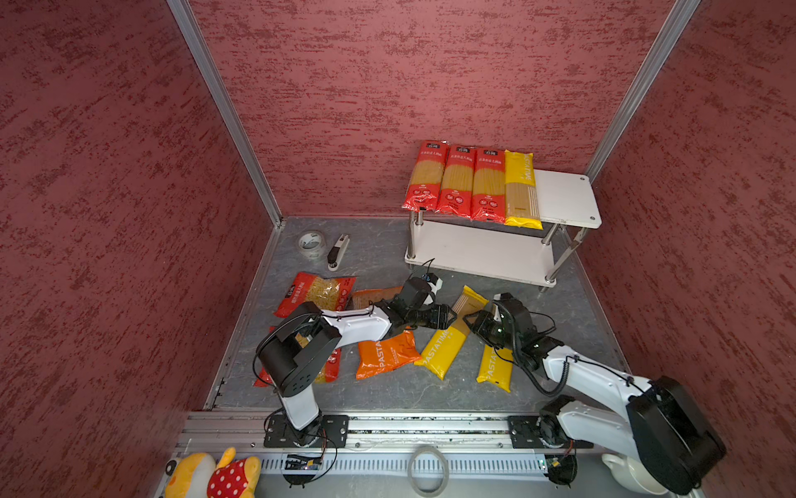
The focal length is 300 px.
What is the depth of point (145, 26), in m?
0.638
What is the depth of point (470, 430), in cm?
76.7
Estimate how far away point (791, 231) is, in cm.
53.0
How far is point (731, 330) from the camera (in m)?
0.623
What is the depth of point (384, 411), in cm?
79.7
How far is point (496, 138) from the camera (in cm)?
98.5
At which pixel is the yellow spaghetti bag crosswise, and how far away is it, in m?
(521, 203), 0.757 m
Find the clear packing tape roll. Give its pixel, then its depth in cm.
(312, 243), 114.6 cm
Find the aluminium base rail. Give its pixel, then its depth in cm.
(349, 443), 75.4 cm
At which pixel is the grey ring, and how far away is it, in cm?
(425, 447), 75.6 cm
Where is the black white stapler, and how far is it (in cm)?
(336, 253), 107.7 cm
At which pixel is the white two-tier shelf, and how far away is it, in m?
(451, 243), 1.072 m
